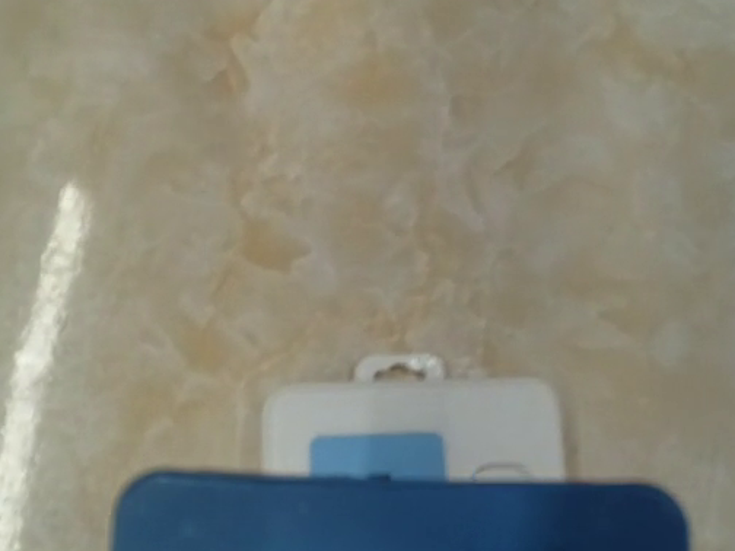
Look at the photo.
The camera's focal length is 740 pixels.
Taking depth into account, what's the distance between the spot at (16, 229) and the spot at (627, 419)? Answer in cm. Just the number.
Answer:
20.1
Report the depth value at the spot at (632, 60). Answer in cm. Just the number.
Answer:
26.9
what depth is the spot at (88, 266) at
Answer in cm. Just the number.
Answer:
22.0
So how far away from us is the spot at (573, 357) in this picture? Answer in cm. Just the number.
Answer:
22.8
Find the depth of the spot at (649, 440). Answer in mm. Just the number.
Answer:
223
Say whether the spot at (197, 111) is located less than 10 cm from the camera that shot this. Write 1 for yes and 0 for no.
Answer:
0
